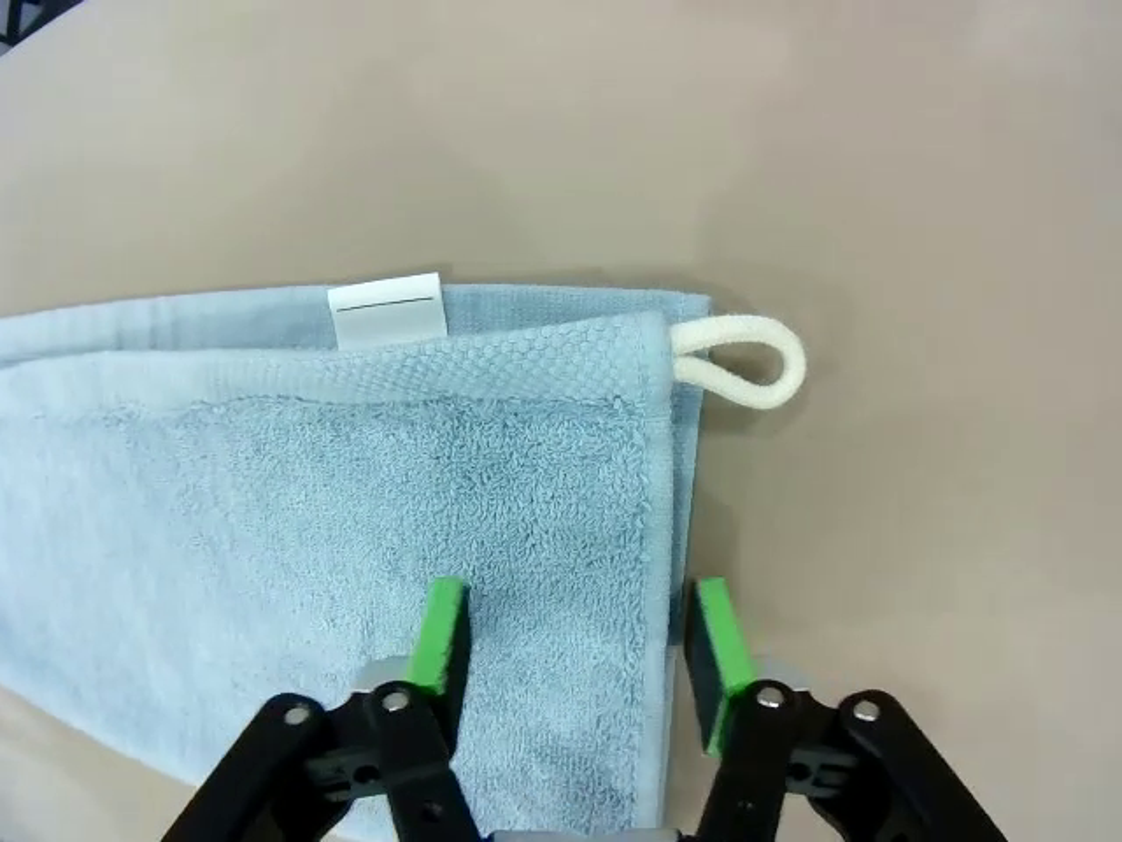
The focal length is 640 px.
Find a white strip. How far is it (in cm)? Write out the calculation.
Location: (703, 334)
Edge pixels: (738, 316), (738, 402)
Apparent span = 402 - 316 = 86 px
Physical span ~ 1.8 cm
Distance from the camera = focal length * physical span / apparent span = 640 * 1.8 / 86 = 13.4 cm
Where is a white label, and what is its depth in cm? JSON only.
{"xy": [395, 311], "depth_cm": 15.2}
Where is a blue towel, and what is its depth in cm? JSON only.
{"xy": [239, 499], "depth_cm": 17.2}
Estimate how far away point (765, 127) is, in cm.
12.8
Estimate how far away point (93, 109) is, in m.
0.163
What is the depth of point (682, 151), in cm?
13.3
